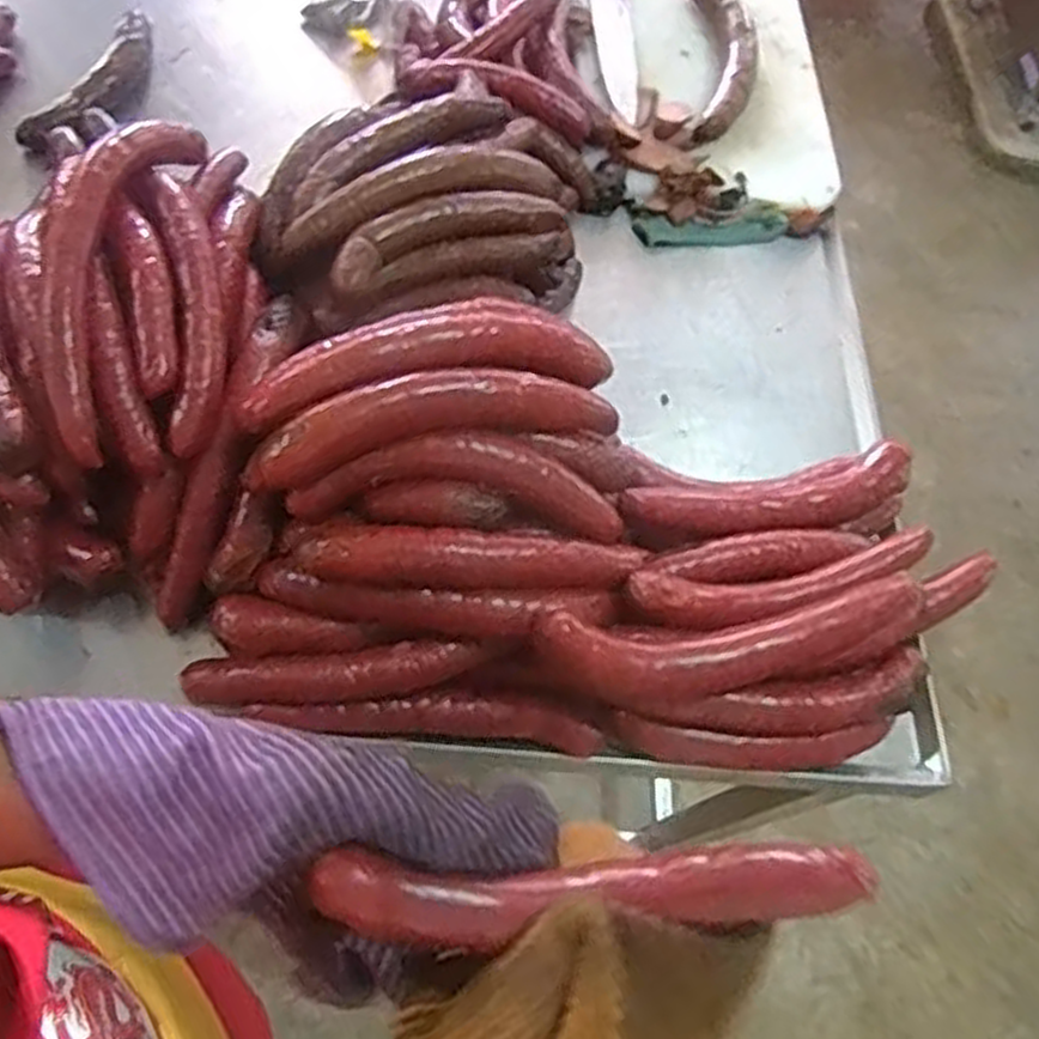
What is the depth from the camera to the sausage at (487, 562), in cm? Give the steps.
Edge pixels: (292, 553), (640, 564)
Physical size across the line of sight ~ 26.1 cm
Size in the image = sqrt((640 - 292)**2 + (564 - 553)**2) = 348 px
Focal length ~ 920 px
Distance = focal length * physical size / size in the image = 920 * 26.1 / 348 = 69.0 cm
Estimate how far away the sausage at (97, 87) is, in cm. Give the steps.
Edge pixels: (152, 23), (25, 152)
Physical size across the line of sight ~ 20.3 cm
Size in the image = sqrt((152 - 25)**2 + (152 - 23)**2) = 181 px
Distance = focal length * physical size / size in the image = 920 * 20.3 / 181 = 103.2 cm
